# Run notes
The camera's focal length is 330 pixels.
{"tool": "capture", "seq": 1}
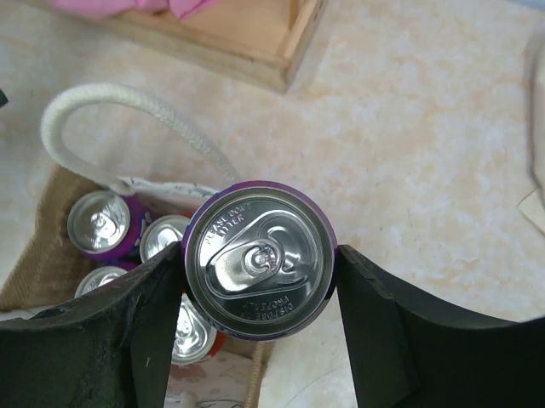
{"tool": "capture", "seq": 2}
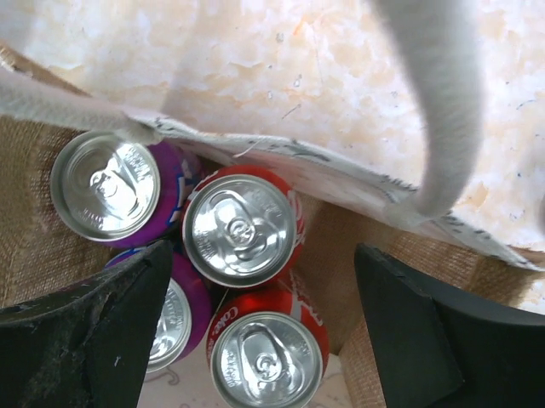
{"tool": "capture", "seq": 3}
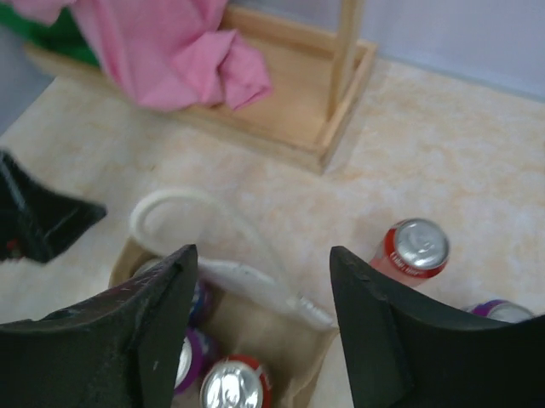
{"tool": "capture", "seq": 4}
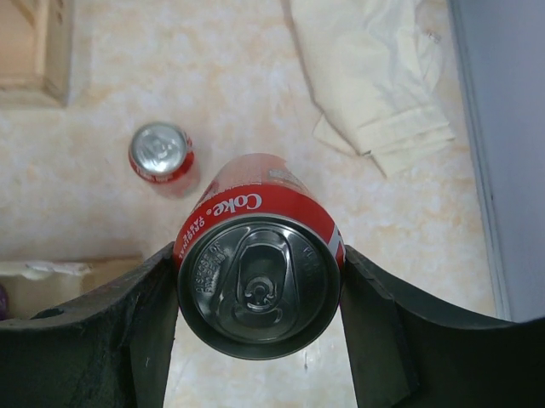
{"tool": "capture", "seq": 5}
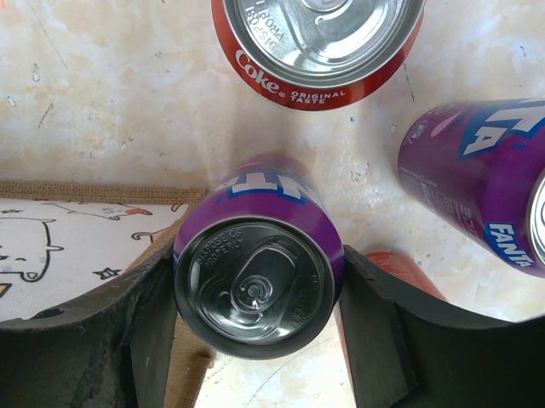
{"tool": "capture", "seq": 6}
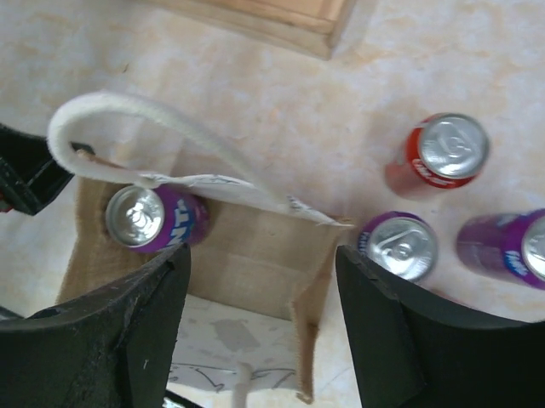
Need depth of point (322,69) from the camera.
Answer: around 39.8 cm
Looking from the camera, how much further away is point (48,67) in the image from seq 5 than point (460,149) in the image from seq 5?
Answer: around 6.7 cm
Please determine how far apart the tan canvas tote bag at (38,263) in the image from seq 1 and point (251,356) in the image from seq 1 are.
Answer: around 22.4 cm
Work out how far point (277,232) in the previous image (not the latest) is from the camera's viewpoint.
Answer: around 10.8 cm
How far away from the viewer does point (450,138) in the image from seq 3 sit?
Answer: around 51.4 cm
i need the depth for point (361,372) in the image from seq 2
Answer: around 19.5 cm
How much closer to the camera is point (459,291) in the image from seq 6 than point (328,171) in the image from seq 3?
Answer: 14.4 cm
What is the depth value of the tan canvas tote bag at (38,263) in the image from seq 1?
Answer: around 25.5 cm
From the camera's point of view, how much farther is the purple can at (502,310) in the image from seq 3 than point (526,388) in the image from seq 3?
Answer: around 26.0 cm
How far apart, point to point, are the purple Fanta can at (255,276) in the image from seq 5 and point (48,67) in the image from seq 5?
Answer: around 19.4 cm
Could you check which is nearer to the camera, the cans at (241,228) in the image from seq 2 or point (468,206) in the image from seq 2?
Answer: the cans at (241,228) in the image from seq 2
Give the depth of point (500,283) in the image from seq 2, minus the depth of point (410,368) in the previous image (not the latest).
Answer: 5.5 cm
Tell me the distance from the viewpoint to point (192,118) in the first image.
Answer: around 43.4 cm
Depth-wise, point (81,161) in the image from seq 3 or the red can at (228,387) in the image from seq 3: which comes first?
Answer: the red can at (228,387) in the image from seq 3
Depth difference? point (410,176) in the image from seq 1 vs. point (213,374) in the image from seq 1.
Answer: around 13.5 cm
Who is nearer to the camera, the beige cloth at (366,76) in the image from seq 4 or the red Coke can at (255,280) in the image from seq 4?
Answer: the red Coke can
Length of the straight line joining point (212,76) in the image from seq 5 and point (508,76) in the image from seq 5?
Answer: around 17.6 cm
